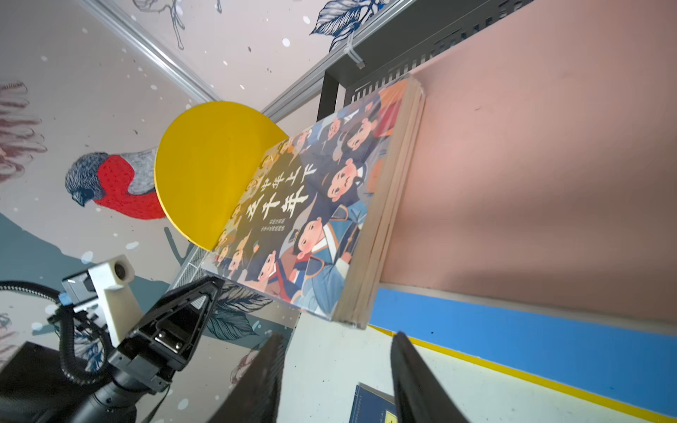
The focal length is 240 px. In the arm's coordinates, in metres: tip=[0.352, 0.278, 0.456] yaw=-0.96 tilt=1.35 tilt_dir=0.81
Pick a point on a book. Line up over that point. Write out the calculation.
Book: at (302, 245)
Spot straight below the gripper: (389, 367)
Error right in the picture ≈ -0.036 m
Error up in the picture ≈ 0.068 m
Picture right, in the arm's axes = (cos(yaw), sin(yaw)) = (cos(-0.96), sin(-0.96)) = (0.574, -0.819)
Picture up, in the arm's axes = (-sin(yaw), cos(yaw)) = (0.819, 0.574)
Move = error right × picture right + error up × picture up = -0.036 × (0.574, -0.819) + 0.068 × (0.819, 0.574) = (0.035, 0.069) m
Goal = tip + move = (0.352, 0.278) + (0.035, 0.069) = (0.387, 0.347) m
Length of the move = √(0.035² + 0.069²) = 0.077 m
Lined up already (within 0.02 m)? 0.077 ≥ 0.02, so no
